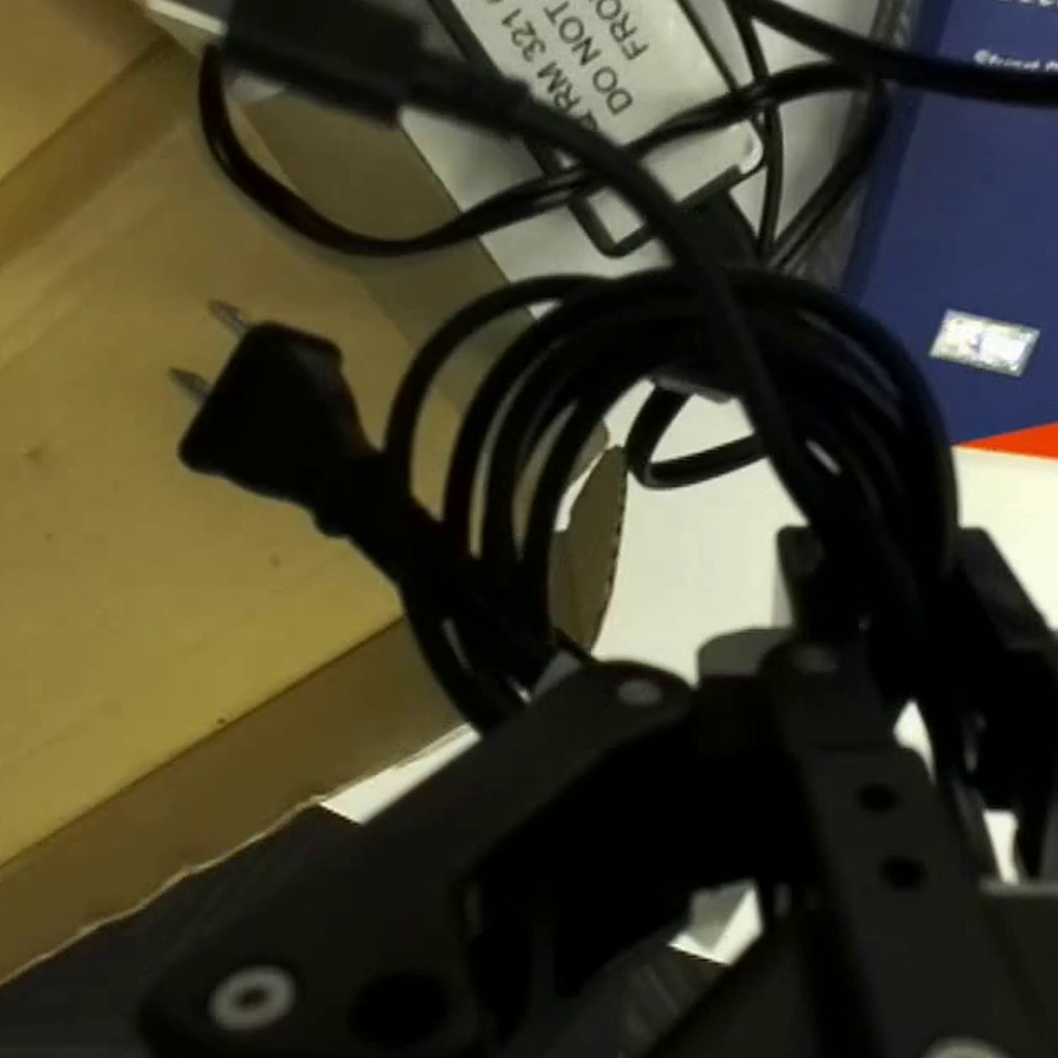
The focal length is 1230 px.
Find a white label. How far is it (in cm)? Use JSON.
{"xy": [983, 344], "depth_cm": 31.4}
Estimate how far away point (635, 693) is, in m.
0.119
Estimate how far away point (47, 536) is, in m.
0.307
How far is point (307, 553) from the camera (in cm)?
31.9
